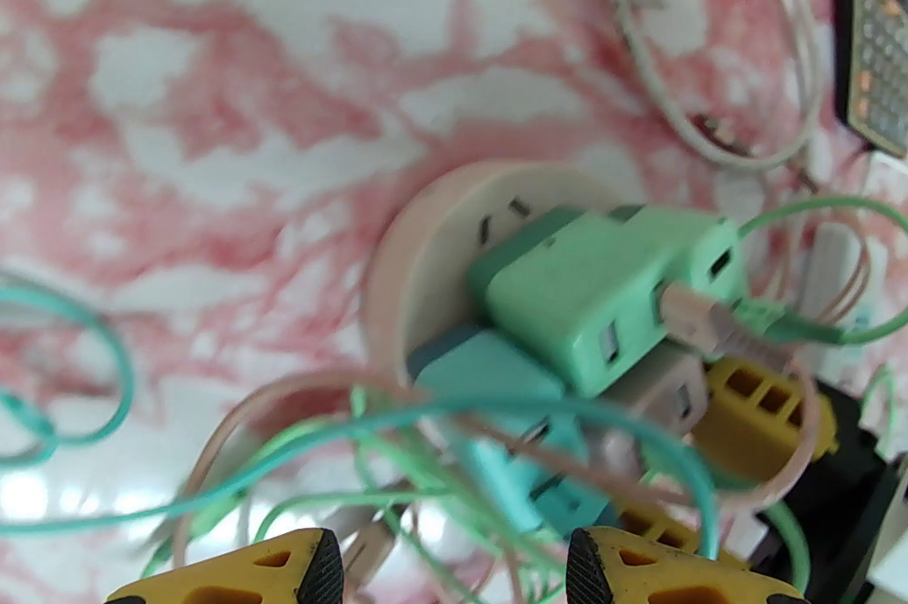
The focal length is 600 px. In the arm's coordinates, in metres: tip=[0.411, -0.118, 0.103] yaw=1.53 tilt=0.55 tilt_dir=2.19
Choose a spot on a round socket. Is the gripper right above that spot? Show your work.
Round socket: pixel (433, 224)
Where the gripper would land: (283, 366)
Offset right in the image ≈ 0.038 m
Offset up in the image ≈ 0.045 m
Image right, in the arm's axes = (cos(yaw), sin(yaw)) = (cos(1.53), sin(1.53)) = (0.041, 0.999)
Image up, in the arm's axes = (-sin(yaw), cos(yaw)) = (-0.999, 0.041)
Move = offset right * image right + offset up * image up = 0.038 * (0.041, 0.999) + 0.045 * (-0.999, 0.041) = (-0.043, 0.040) m
New position = tip + move = (0.411, -0.118) + (-0.043, 0.040) = (0.368, -0.078) m
Distance to move = sqrt((-0.043)^2 + 0.040^2) = 0.059 m
Lined up (within 0.02 m)? 0.059 >= 0.02, so no
